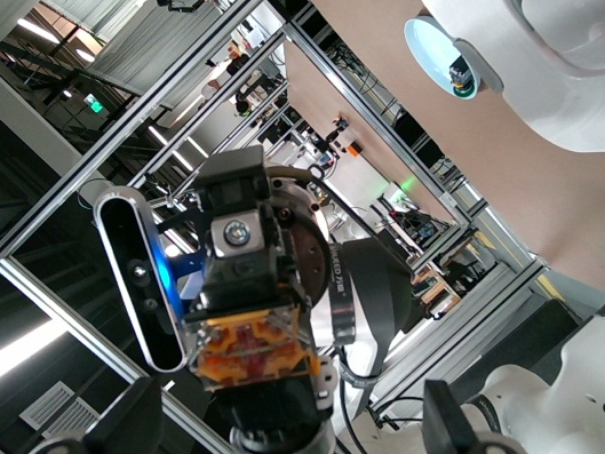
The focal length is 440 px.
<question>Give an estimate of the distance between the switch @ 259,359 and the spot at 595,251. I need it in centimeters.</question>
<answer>distance from the switch @ 259,359 to the spot at 595,251 is roughly 100.2cm</answer>
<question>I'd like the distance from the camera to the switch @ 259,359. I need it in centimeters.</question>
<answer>In camera coordinates, the switch @ 259,359 has a depth of 17.3cm.</answer>
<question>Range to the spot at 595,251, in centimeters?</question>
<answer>The distance between the lens and the spot at 595,251 is 93.0cm.</answer>
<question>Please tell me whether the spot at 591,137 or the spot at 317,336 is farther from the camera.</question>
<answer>Between the spot at 591,137 and the spot at 317,336, the object deeper in the scene is the spot at 317,336.</answer>
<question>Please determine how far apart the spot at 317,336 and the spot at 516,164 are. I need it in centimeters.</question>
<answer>The vector from the spot at 317,336 to the spot at 516,164 has a length of 71.6cm.</answer>
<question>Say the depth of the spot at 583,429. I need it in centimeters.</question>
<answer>The range from the camera to the spot at 583,429 is 60.9cm.</answer>
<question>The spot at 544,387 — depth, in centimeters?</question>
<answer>The z-distance from the camera to the spot at 544,387 is 70.8cm.</answer>
